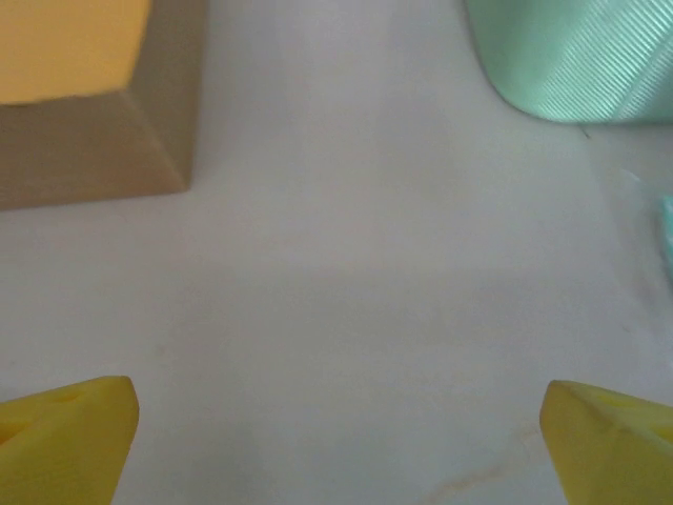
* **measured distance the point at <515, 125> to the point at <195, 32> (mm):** 170
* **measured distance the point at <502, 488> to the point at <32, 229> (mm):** 210
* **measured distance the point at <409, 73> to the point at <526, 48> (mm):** 57
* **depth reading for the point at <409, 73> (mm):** 213
